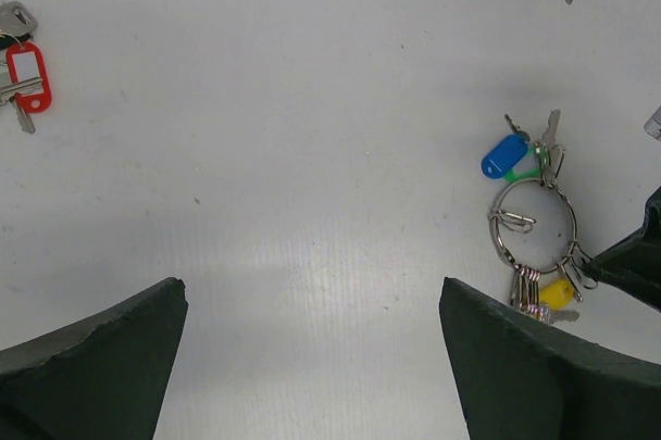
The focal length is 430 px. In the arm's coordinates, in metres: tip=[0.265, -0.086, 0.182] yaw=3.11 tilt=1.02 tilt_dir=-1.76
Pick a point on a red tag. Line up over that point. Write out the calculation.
Red tag: pixel (24, 58)
Spot straight below the gripper: (261, 285)
Error right in the image ≈ -0.165 m
Error up in the image ≈ 0.151 m
Image right, in the arm's axes = (cos(yaw), sin(yaw)) = (cos(3.11), sin(3.11)) = (-1.000, 0.032)
Image up, in the arm's axes = (-sin(yaw), cos(yaw)) = (-0.032, -1.000)
Move = error right * image right + error up * image up = -0.165 * (-1.000, 0.032) + 0.151 * (-0.032, -1.000) = (0.160, -0.156) m
New position = tip + move = (0.265, -0.086) + (0.160, -0.156) = (0.425, -0.242) m
Distance to move = sqrt(0.160^2 + (-0.156)^2) = 0.223 m
Lined up to begin with (within 0.02 m)? 0.223 >= 0.02, so no
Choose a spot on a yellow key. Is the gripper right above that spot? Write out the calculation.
Yellow key: pixel (558, 293)
Spot straight below the gripper: (261, 285)
Error right in the image ≈ 0.251 m
Error up in the image ≈ -0.005 m
Image right, in the arm's axes = (cos(yaw), sin(yaw)) = (cos(3.11), sin(3.11)) = (-1.000, 0.032)
Image up, in the arm's axes = (-sin(yaw), cos(yaw)) = (-0.032, -1.000)
Move = error right * image right + error up * image up = 0.251 * (-1.000, 0.032) + (-0.005) * (-0.032, -1.000) = (-0.251, 0.013) m
New position = tip + move = (0.265, -0.086) + (-0.251, 0.013) = (0.014, -0.073) m
Distance to move = sqrt((-0.251)^2 + 0.013^2) = 0.251 m
Lined up (within 0.02 m)? 0.251 >= 0.02, so no
